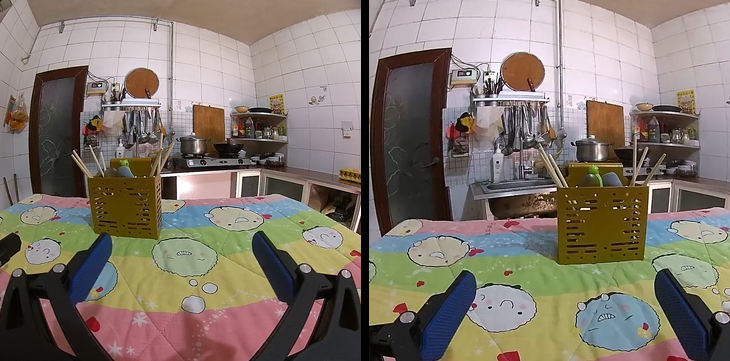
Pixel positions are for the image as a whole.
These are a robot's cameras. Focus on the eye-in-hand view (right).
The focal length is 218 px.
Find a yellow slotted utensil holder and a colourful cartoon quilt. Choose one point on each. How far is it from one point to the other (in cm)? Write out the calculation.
Yellow slotted utensil holder: at (601, 224), depth ~ 34.6 cm
Colourful cartoon quilt: at (501, 339), depth ~ 19.2 cm
Offset across the image ~ 16.9 cm
Depth offset = 34.6 - 19.2 = 15.4 cm
Total distance = sqrt(offset across the image**2 + depth offset**2) = sqrt(16.9**2 + 15.4**2) = 22.9 cm
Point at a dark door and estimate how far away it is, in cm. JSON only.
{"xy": [411, 138], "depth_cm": 125.6}
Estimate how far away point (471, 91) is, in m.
1.34
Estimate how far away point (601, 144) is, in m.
1.47
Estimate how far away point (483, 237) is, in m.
0.46
